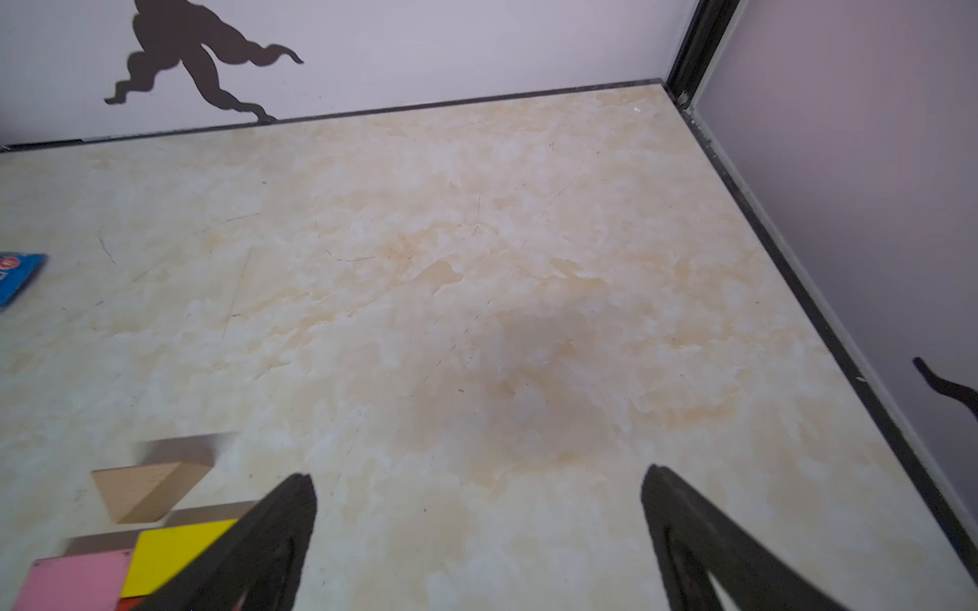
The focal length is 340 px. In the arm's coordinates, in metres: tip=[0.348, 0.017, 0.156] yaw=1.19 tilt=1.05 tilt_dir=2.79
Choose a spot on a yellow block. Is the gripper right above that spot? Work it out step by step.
Yellow block: at (168, 548)
Going straight down, the gripper lands at: (490, 516)
Offset right in the image ≈ -0.194 m
Offset up in the image ≈ -0.018 m
Image right, in the arm's axes = (cos(yaw), sin(yaw)) = (cos(1.19), sin(1.19)) = (0.372, 0.928)
Image up, in the arm's axes = (-sin(yaw), cos(yaw)) = (-0.928, 0.372)
Move = offset right × image right + offset up × image up = -0.194 × (0.372, 0.928) + (-0.018) × (-0.928, 0.372) = (-0.055, -0.187) m
Goal = tip + move = (0.348, 0.017) + (-0.055, -0.187) = (0.293, -0.170) m
Length of the move = √((-0.055)² + (-0.187)²) = 0.195 m
Lined up (within 0.02 m)? 0.195 ≥ 0.02, so no
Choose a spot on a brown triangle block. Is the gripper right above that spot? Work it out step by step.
Brown triangle block: at (140, 491)
Going straight down, the gripper lands at: (490, 516)
Offset right in the image ≈ -0.213 m
Offset up in the image ≈ 0.010 m
Image right, in the arm's axes = (cos(yaw), sin(yaw)) = (cos(1.19), sin(1.19)) = (0.372, 0.928)
Image up, in the arm's axes = (-sin(yaw), cos(yaw)) = (-0.928, 0.372)
Move = offset right × image right + offset up × image up = -0.213 × (0.372, 0.928) + 0.010 × (-0.928, 0.372) = (-0.089, -0.194) m
Goal = tip + move = (0.348, 0.017) + (-0.089, -0.194) = (0.259, -0.177) m
Length of the move = √((-0.089)² + (-0.194)²) = 0.213 m
Lined up (within 0.02 m)? 0.213 ≥ 0.02, so no
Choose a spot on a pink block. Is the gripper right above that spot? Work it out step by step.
Pink block: at (73, 582)
Going straight down, the gripper lands at: (490, 516)
Offset right in the image ≈ -0.242 m
Offset up in the image ≈ -0.032 m
Image right, in the arm's axes = (cos(yaw), sin(yaw)) = (cos(1.19), sin(1.19)) = (0.372, 0.928)
Image up, in the arm's axes = (-sin(yaw), cos(yaw)) = (-0.928, 0.372)
Move = offset right × image right + offset up × image up = -0.242 × (0.372, 0.928) + (-0.032) × (-0.928, 0.372) = (-0.060, -0.236) m
Goal = tip + move = (0.348, 0.017) + (-0.060, -0.236) = (0.288, -0.219) m
Length of the move = √((-0.060)² + (-0.236)²) = 0.244 m
Lined up (within 0.02 m)? 0.244 ≥ 0.02, so no
